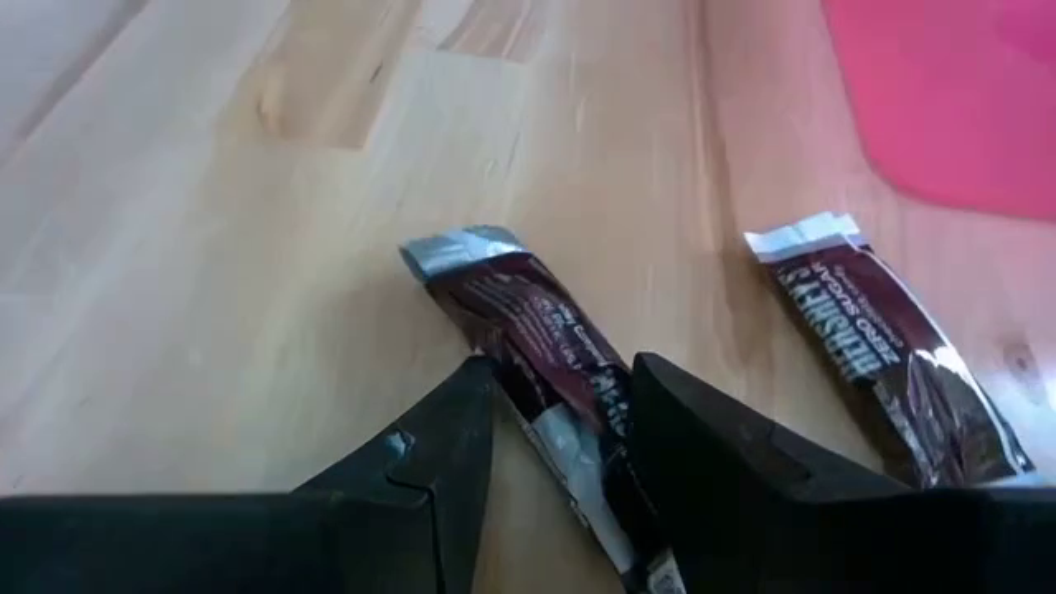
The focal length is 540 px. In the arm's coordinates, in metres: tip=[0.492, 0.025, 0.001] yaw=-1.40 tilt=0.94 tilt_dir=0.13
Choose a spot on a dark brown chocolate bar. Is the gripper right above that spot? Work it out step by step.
Dark brown chocolate bar: pixel (936, 428)
Spot straight below the gripper: (577, 385)
Offset right in the image: about 0.073 m
Offset up in the image: about -0.008 m
Image right, in the arm's axes = (cos(yaw), sin(yaw)) = (cos(-1.40), sin(-1.40)) = (0.170, -0.985)
Image up, in the arm's axes = (-sin(yaw), cos(yaw)) = (0.985, 0.170)
Move = offset right * image right + offset up * image up = 0.073 * (0.170, -0.985) + (-0.008) * (0.985, 0.170) = (0.005, -0.073) m
Goal = tip + move = (0.492, 0.025) + (0.005, -0.073) = (0.497, -0.048) m
Distance to move = sqrt(0.005^2 + (-0.073)^2) = 0.073 m
Lined up (within 0.02 m)? 0.073 >= 0.02, so no
